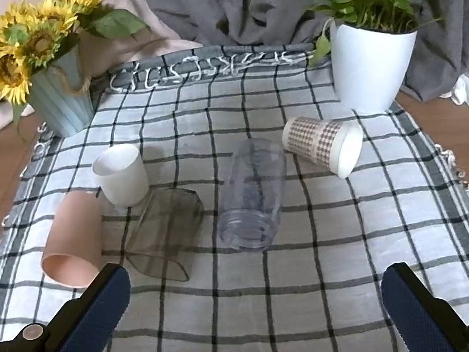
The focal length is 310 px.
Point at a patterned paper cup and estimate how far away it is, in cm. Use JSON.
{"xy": [332, 145], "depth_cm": 37.7}
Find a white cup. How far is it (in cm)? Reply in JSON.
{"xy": [116, 183], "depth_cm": 36.8}
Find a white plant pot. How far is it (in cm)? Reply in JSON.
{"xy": [369, 62], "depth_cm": 42.3}
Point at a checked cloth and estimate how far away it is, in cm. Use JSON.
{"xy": [282, 339], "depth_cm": 28.1}
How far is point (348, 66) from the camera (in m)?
0.453
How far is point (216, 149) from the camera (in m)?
0.471
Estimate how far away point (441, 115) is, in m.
0.500
